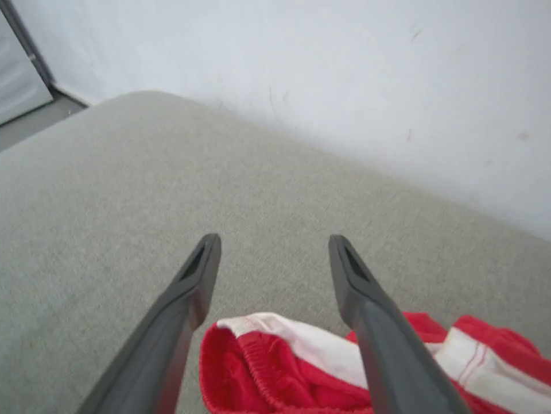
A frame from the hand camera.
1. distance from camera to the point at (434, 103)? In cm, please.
About 35.3 centimeters.
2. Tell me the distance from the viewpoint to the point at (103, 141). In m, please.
About 0.410 meters.
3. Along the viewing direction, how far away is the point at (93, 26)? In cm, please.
About 75.0 centimeters.
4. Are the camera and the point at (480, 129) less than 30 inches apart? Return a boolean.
True
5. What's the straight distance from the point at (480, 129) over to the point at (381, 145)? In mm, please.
About 131 millimeters.
